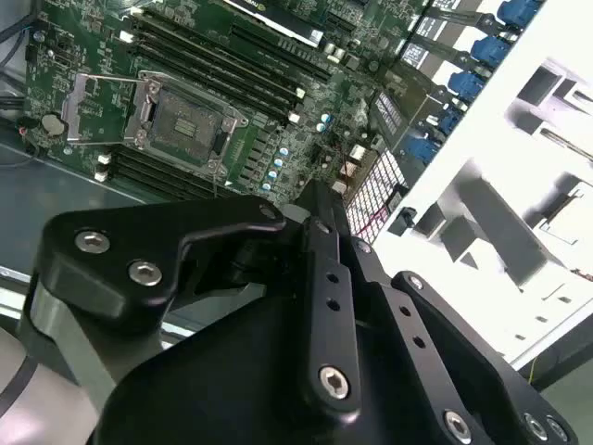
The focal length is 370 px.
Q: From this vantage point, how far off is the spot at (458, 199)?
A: 38.7 cm
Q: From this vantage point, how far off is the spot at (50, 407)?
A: 38.6 cm
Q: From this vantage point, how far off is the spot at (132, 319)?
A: 6.6 cm
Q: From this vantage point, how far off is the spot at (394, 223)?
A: 21.4 cm
